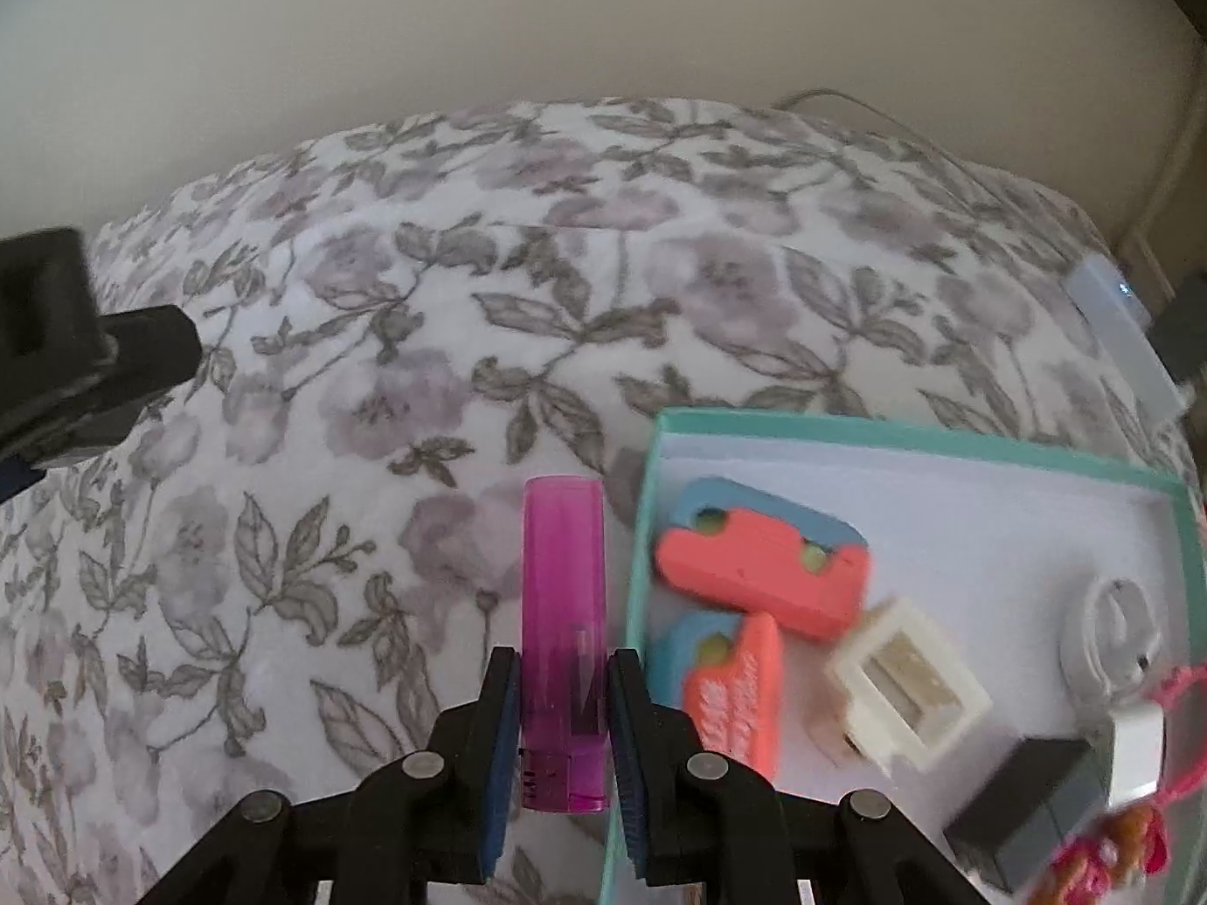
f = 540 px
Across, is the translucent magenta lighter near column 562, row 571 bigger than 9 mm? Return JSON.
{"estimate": true}
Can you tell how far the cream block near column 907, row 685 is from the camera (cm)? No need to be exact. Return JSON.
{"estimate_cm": 14}
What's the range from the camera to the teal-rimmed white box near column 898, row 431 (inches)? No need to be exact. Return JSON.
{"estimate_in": 6}
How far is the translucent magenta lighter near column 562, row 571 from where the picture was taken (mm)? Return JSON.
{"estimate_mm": 125}
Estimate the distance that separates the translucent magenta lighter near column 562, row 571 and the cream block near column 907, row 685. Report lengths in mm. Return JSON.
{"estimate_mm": 114}
